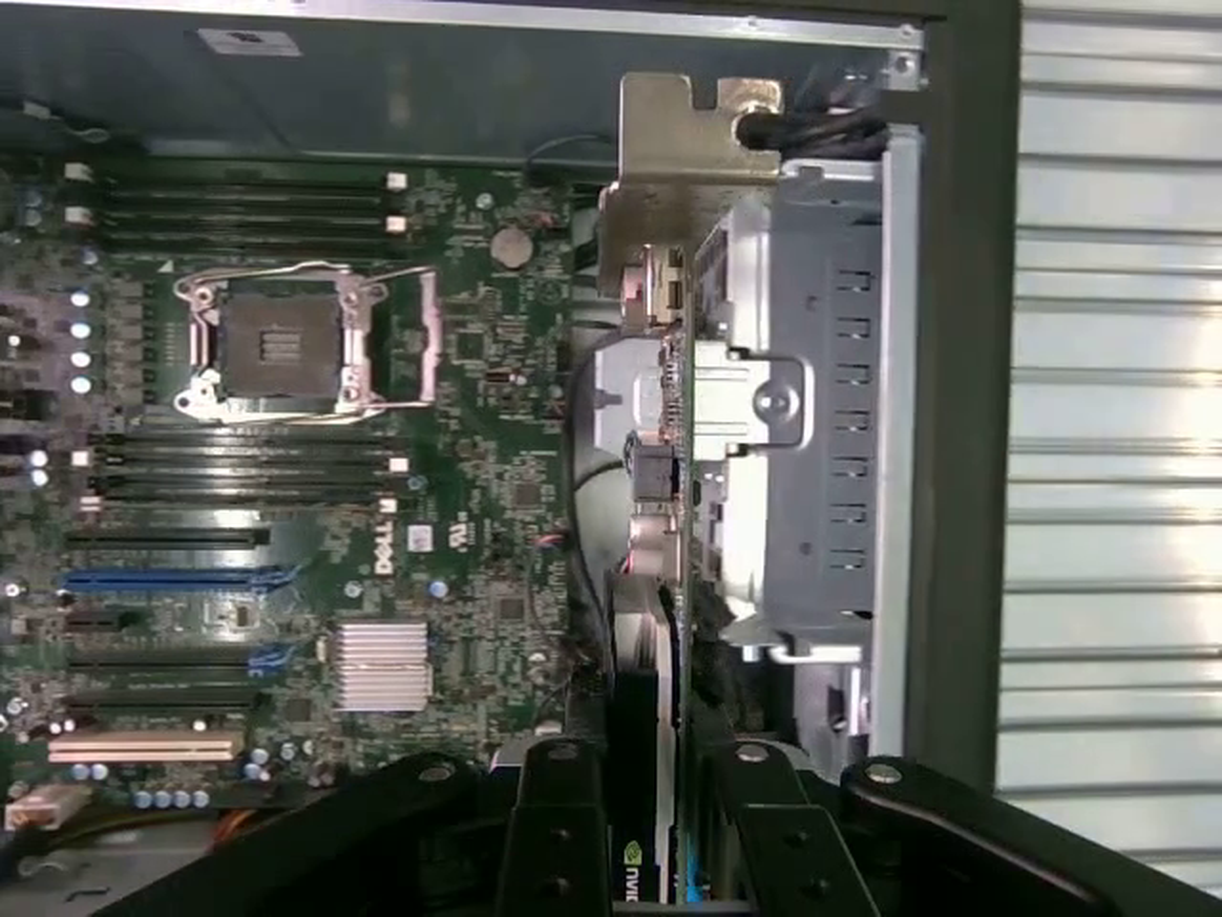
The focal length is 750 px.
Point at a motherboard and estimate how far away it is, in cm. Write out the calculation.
Location: (281, 377)
Edge pixels: (286, 165), (286, 801)
Size in the image = 801 - 165 = 636 px
Real size ~ 31.2 cm
Distance = focal length * real size / size in the image = 750 * 31.2 / 636 = 36.8 cm
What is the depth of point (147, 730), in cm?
37.1
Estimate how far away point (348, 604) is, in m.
0.377
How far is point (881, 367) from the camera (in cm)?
24.3
